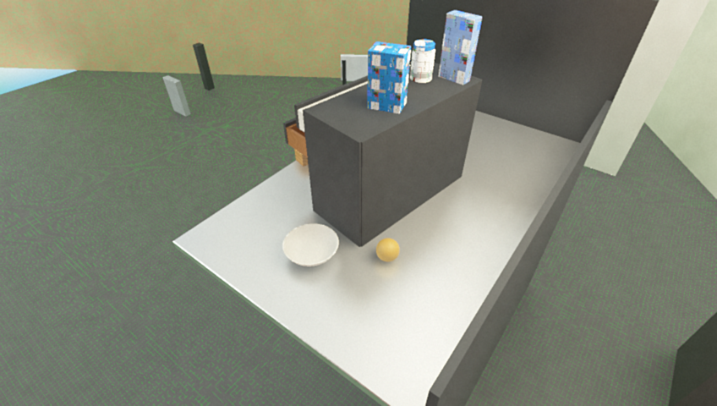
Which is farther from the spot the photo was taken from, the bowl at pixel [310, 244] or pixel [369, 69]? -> the bowl at pixel [310, 244]
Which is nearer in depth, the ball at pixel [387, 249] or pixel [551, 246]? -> the ball at pixel [387, 249]
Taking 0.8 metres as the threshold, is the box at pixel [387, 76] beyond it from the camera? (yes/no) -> yes
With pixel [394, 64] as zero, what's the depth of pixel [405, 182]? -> about 0.208 metres
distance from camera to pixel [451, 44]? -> about 1.124 metres
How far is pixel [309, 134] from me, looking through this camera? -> about 1.080 metres
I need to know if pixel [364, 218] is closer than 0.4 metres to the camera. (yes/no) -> no
